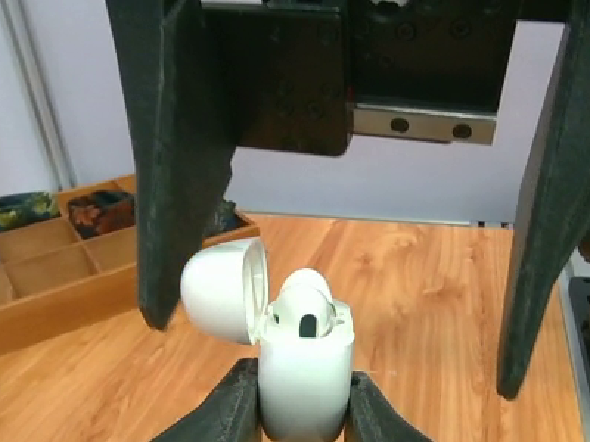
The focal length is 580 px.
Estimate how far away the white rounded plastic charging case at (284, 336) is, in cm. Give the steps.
Physical size ≈ 4.6 cm
Edges: (222, 243), (343, 423)
Apparent size = √((343 - 222)² + (423 - 243)²) = 217 px
Depth = focal length × physical size / apparent size = 580 × 4.6 / 217 = 12.3 cm
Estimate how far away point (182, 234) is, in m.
0.162
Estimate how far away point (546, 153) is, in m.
0.126
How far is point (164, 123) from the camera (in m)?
0.145
